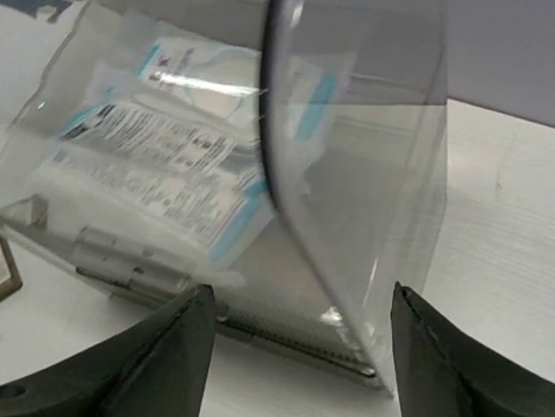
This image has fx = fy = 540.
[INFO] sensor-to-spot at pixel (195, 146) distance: 0.281 m.
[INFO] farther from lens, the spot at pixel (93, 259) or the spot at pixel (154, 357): The spot at pixel (93, 259).
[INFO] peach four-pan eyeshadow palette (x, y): Peach four-pan eyeshadow palette not found.
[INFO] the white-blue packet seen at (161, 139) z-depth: 0.288 m.
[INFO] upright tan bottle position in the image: Not visible.
